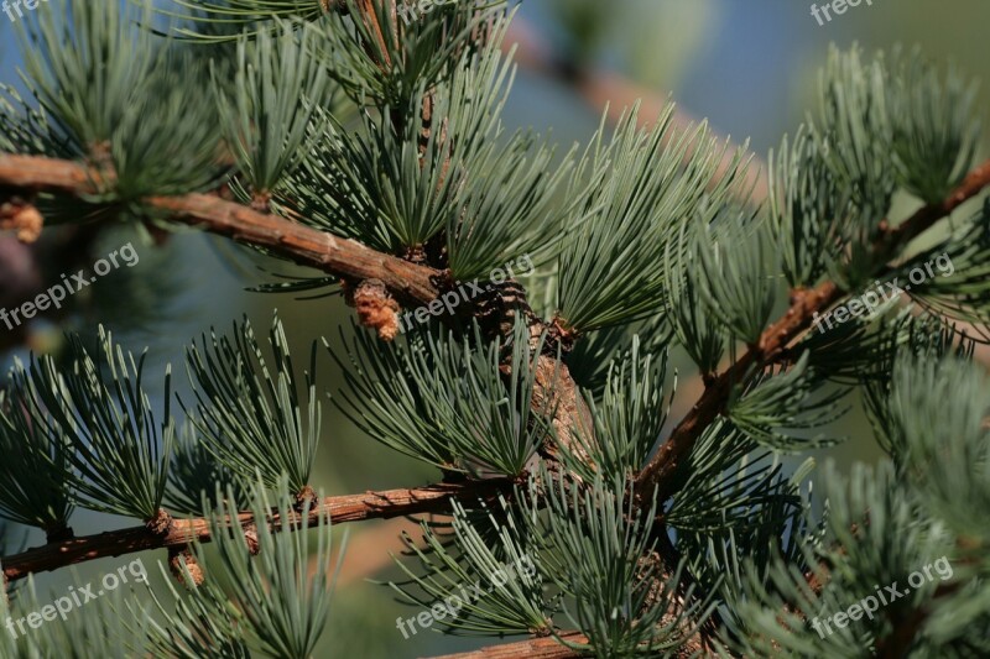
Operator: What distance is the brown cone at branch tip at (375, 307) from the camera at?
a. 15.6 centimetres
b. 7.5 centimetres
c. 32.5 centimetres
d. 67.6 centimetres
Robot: c
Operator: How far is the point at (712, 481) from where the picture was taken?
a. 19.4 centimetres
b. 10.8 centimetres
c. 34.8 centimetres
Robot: c
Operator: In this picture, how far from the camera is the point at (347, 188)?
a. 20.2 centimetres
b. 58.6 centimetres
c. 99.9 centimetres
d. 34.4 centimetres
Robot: d
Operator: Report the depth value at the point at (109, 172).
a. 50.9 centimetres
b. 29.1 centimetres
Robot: b
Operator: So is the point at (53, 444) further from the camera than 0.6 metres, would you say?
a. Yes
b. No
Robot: b
